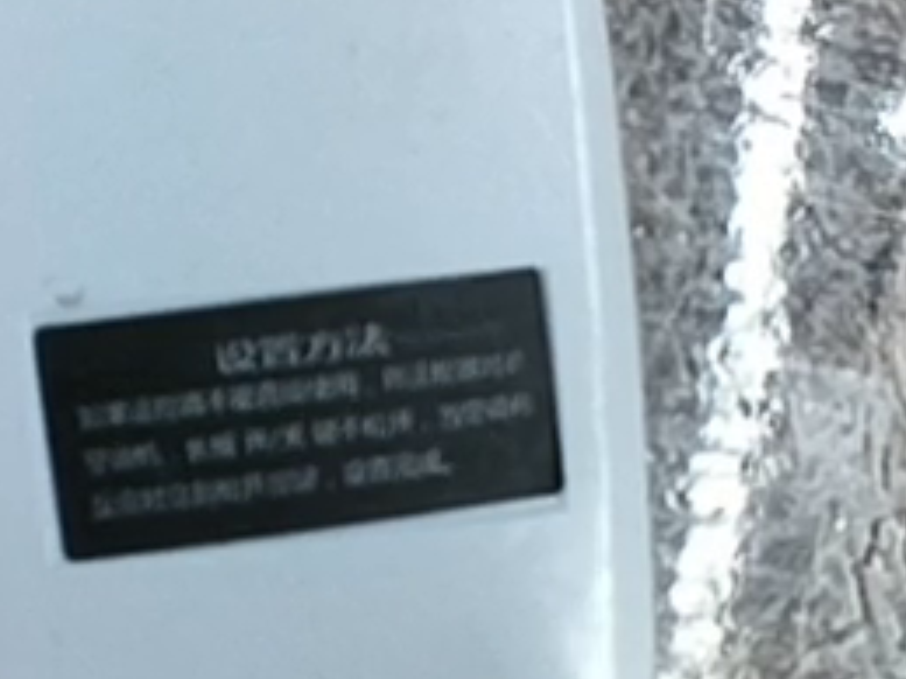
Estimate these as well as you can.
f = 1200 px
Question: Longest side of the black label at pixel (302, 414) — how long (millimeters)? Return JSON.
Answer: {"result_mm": 36}

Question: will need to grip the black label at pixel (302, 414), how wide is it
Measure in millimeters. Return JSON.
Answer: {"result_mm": 16}

